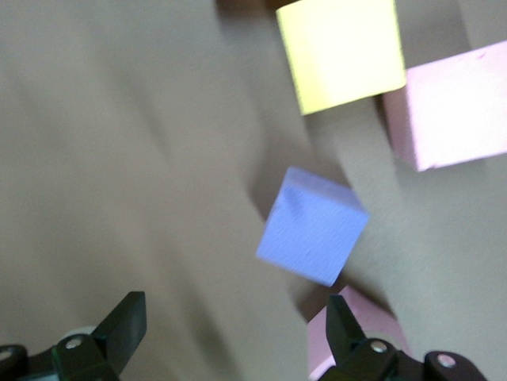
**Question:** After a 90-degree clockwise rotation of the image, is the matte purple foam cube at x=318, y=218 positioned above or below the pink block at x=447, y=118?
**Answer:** above

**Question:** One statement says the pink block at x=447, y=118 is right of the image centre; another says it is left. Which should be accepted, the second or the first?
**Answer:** the first

